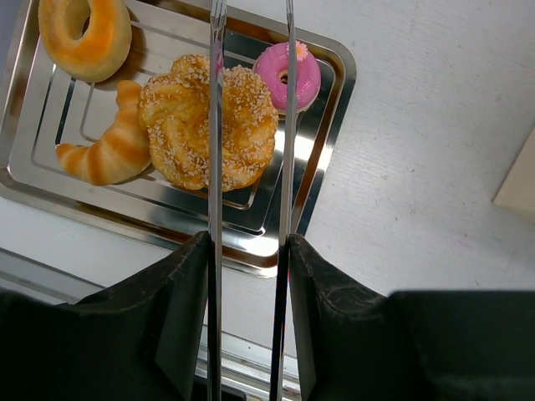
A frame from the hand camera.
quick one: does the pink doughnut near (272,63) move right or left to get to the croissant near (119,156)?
left
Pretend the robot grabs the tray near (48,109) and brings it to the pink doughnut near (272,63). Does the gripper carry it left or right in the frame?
right
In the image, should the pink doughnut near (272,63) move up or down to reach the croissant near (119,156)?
down
